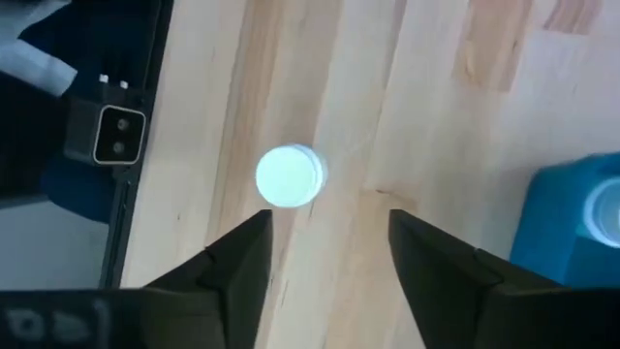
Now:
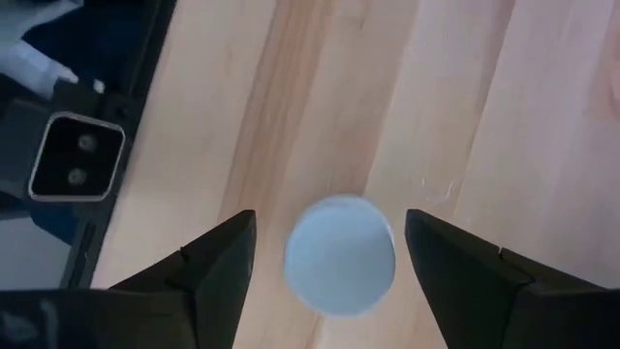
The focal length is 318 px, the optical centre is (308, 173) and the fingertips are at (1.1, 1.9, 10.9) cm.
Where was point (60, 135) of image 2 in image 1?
[107, 120]
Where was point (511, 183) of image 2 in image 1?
[408, 128]
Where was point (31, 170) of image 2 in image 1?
[93, 144]
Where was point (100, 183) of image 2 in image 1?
[133, 151]
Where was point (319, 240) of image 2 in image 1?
[277, 168]
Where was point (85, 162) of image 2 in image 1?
[122, 137]
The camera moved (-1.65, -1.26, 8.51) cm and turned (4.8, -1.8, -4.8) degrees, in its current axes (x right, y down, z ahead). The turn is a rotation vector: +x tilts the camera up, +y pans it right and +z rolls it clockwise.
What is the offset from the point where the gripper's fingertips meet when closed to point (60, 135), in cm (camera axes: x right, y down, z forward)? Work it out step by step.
In image 1: (107, 120)
Lens distortion: small
Without the rotation = (107, 120) rotated by (-4.8, 1.8, 4.8) degrees = (127, 132)
Parallax in x = 127 - 60 = 67 px
Pixels from centre = 127 - 308 = -181 px
Depth = (focal length * move right - pixels from centre * move ahead) / parallax = (318 * (-1.65) - (-181) * 8.51) / 67 = (-524.7 - (-1540.31)) / 67 = 1015.61 / 67 = 15.2 cm
Right of the camera = (x - centre x) * depth / focal length = (60 - 308) * 15.2 / 318 = -11.9 cm
Down from the camera = (y - centre y) * depth / focal length = (135 - 173) * 15.2 / 318 = -1.8 cm
Offset = (right, down, depth) - fingertips = (-11.9, -1.8, 15.2) - (1.1, 1.9, 10.9) = (-13.0, -3.7, 4.3) cm
Between the fingers? no
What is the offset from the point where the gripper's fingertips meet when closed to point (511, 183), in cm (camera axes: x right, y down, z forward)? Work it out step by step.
In image 1: (408, 128)
Lens distortion: small
Without the rotation = (408, 128) rotated by (-4.8, 1.8, 4.8) degrees = (421, 164)
Parallax in x = 421 - 511 = -90 px
Pixels from centre = 421 - 308 = 113 px
Depth = (focal length * move right - pixels from centre * move ahead) / parallax = (318 * (-1.65) - 113 * 8.51) / (-90) = (-524.7 - 961.63) / (-90) = -1486.33 / (-90) = 16.5 cm
Right of the camera = (x - centre x) * depth / focal length = (511 - 308) * 16.5 / 318 = 10.5 cm
Down from the camera = (y - centre y) * depth / focal length = (183 - 173) * 16.5 / 318 = 0.5 cm
Offset = (right, down, depth) - fingertips = (10.5, 0.5, 16.5) - (1.1, 1.9, 10.9) = (9.4, -1.4, 5.6) cm
Between the fingers? no
